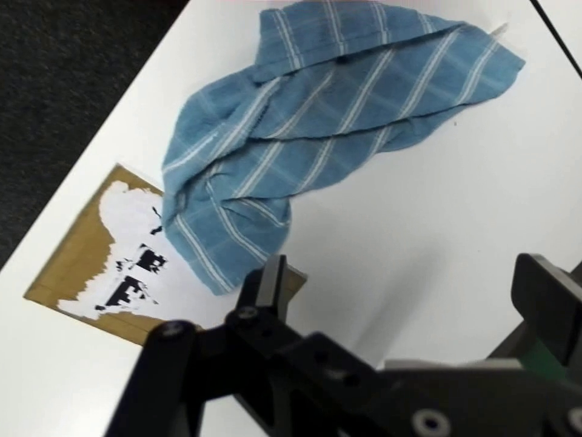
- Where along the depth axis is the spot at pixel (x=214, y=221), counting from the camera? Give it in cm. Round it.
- 57 cm
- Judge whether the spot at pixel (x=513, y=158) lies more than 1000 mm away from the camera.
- no
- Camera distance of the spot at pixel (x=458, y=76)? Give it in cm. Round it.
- 54 cm
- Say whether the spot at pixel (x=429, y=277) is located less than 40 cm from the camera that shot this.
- no
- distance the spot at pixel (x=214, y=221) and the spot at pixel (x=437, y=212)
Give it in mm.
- 312 mm
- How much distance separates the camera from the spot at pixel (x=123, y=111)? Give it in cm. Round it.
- 50 cm
